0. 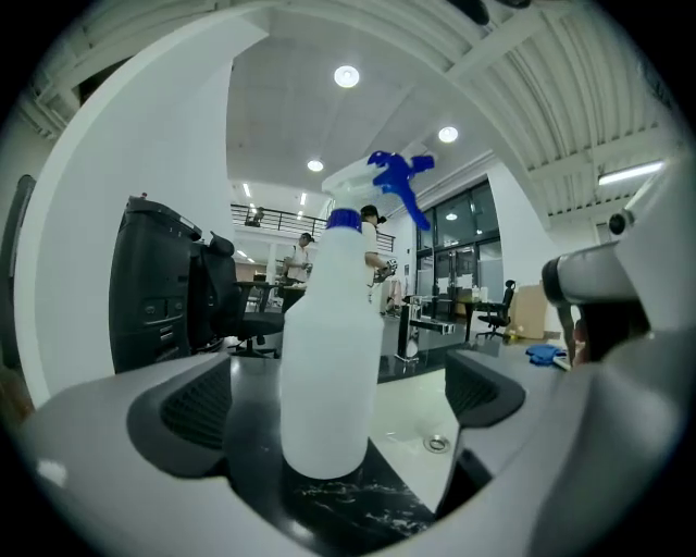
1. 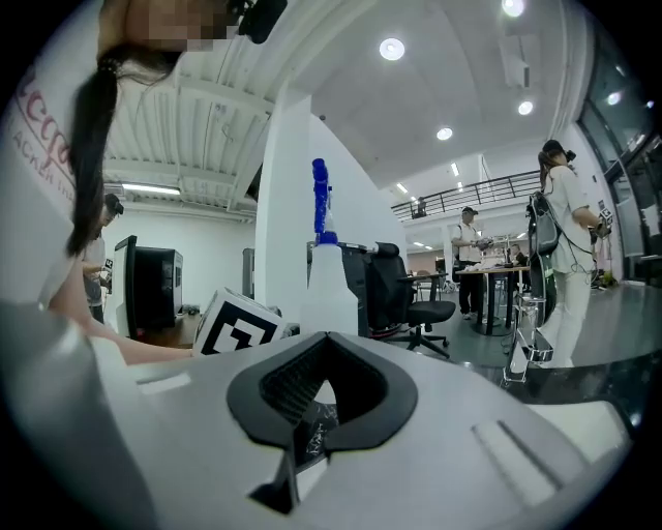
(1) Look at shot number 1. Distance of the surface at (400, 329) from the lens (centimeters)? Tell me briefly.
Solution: The depth is 171.6 cm.
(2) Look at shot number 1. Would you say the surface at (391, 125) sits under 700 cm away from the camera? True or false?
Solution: True
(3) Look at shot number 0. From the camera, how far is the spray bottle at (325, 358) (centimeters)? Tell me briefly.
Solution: Roughly 10.5 cm from the viewpoint.
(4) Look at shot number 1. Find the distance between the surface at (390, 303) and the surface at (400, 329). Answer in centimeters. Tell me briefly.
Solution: Close to 70.9 cm.
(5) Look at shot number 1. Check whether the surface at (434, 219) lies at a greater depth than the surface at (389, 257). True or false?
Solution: True
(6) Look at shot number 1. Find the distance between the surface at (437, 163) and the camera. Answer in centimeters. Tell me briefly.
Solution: I'd say 441.1 cm.
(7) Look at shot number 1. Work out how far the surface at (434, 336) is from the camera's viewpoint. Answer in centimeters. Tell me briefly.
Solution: Depth: 129.4 cm.
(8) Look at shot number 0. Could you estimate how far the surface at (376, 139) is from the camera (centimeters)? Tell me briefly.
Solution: It's roughly 389.6 cm from the lens.
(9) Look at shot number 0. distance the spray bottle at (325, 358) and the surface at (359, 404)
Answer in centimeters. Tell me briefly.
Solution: approx 4.7 cm
